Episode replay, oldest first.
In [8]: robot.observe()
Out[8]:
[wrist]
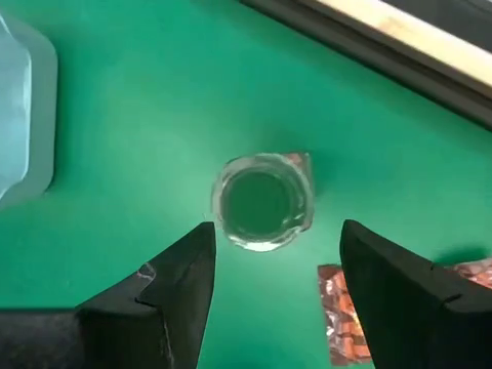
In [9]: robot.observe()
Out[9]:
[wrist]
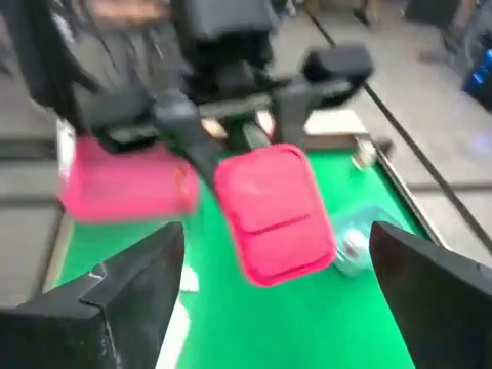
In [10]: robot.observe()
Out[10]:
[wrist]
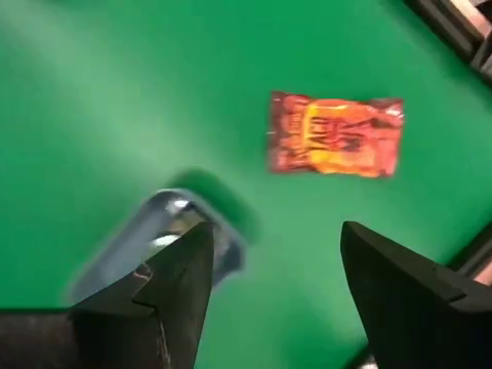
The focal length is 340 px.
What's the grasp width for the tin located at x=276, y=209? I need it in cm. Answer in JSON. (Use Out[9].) {"answer_cm": 4.8}
